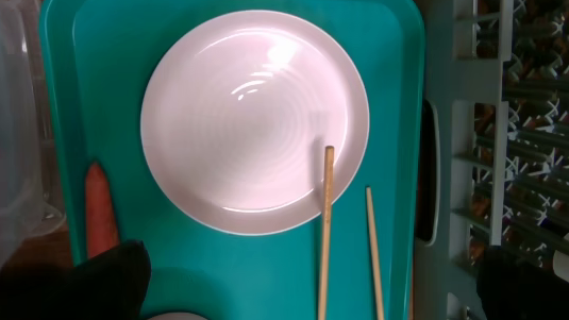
> Hand placement for shoving the orange carrot toward the gripper: left or right side of it, from the camera's view?
a. right
b. left
b
> Which half of the photo should I crop off to remove the orange carrot, left or right?
a. right
b. left
b
